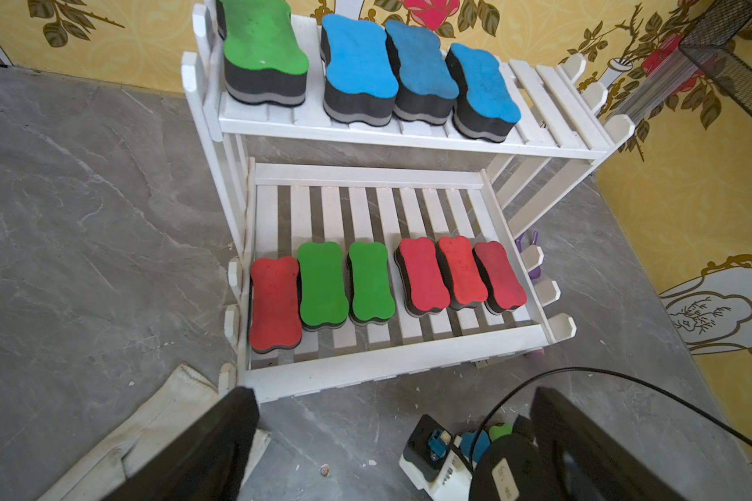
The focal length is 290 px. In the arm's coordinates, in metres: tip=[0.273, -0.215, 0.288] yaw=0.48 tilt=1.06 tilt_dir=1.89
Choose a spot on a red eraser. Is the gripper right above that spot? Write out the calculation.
Red eraser: at (274, 301)
Going straight down, the gripper lands at: (321, 427)
Error right in the image: about -0.058 m
Error up in the image: about 0.075 m
Image right, in the arm's axes = (cos(yaw), sin(yaw)) = (cos(0.48), sin(0.48)) = (0.887, 0.462)
Image up, in the arm's axes = (-sin(yaw), cos(yaw)) = (-0.462, 0.887)
Move = error right * image right + error up * image up = -0.058 * (0.887, 0.462) + 0.075 * (-0.462, 0.887) = (-0.086, 0.040) m
Target = tip + move = (0.273, -0.215) + (-0.086, 0.040) = (0.187, -0.175) m
Length of the move = sqrt((-0.086)^2 + 0.040^2) = 0.095 m
Lined up (within 0.02 m)? 0.095 >= 0.02, so no
